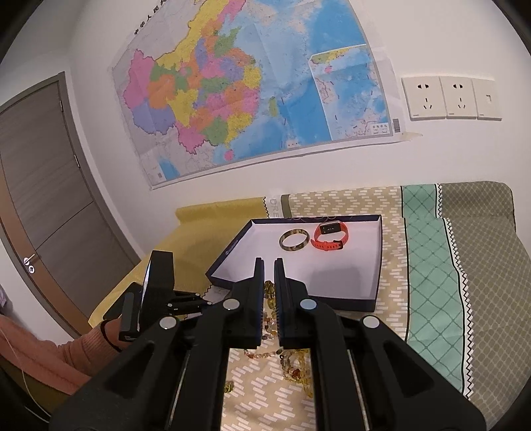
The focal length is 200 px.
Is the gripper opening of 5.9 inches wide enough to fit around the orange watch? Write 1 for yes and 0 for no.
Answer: 1
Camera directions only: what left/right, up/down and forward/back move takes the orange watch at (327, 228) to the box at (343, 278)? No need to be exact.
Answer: Right by 0 inches, down by 3 inches and back by 4 inches.
